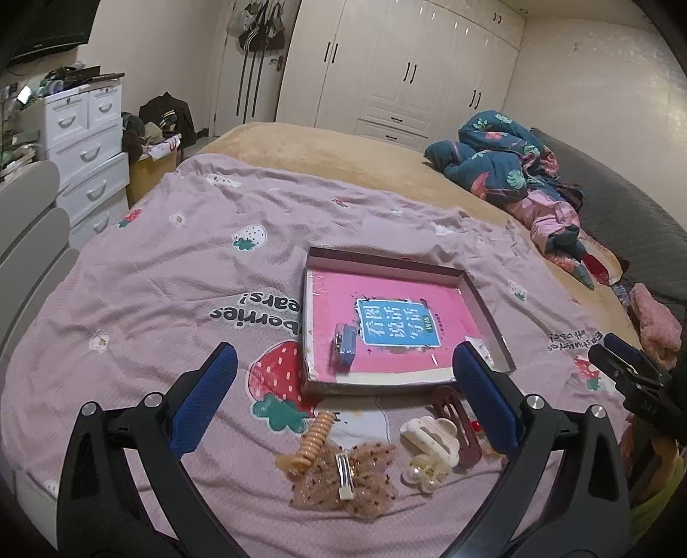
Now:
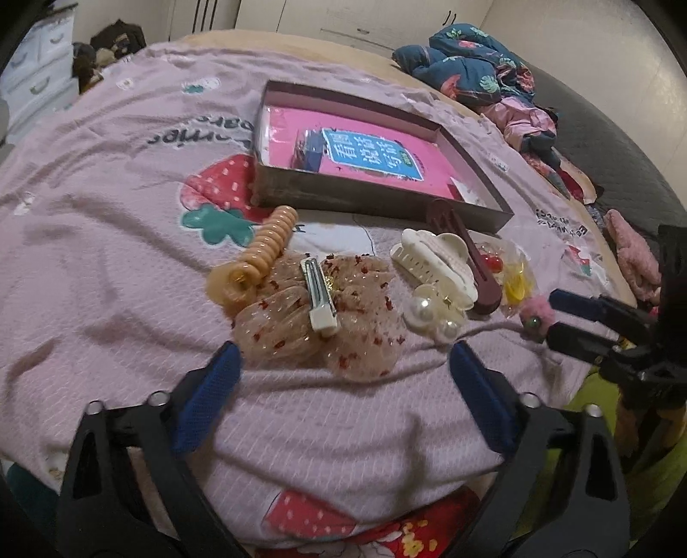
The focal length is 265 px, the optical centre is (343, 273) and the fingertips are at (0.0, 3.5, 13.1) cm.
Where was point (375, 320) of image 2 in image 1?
[377, 491]
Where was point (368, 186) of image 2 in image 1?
[387, 388]
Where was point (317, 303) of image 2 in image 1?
[344, 484]
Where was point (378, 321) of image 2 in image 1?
[379, 490]
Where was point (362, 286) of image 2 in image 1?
[372, 472]
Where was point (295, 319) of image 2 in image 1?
[330, 490]
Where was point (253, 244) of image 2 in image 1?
[305, 442]
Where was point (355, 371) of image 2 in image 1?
[363, 513]
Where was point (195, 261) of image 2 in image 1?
[267, 445]
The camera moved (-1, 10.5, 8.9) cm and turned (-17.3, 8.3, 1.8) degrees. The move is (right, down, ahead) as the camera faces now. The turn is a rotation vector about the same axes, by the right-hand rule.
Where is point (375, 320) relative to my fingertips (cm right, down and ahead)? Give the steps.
In image 1: (377, 491)
Lens distortion: too large to triangulate
Depth by eye ≈ 13.3 cm
Right of the camera = (x - centre x) · depth / focal length = (375 - 343) · 13.3 / 265 = 1.6 cm
Down from the camera = (y - centre y) · depth / focal length = (320 - 273) · 13.3 / 265 = 2.4 cm
From the fingertips = (right, down, depth) - fingertips = (1.6, 2.4, 13.3) - (0.0, 3.5, 13.1) = (1.6, -1.1, 0.2) cm
Would closing now pinch that exact spot? maybe
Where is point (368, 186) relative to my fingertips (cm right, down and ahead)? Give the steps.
In image 1: (387, 388)
Lens distortion: too large to triangulate
Depth by eye ≈ 19.9 cm
Right of the camera ≈ 1.9 cm
Down from the camera ≈ -6.8 cm
From the fingertips = (right, down, depth) - fingertips = (1.9, -6.8, 19.9) - (0.0, 3.5, 13.1) = (1.9, -10.3, 6.8) cm
Would closing now pinch that exact spot? no
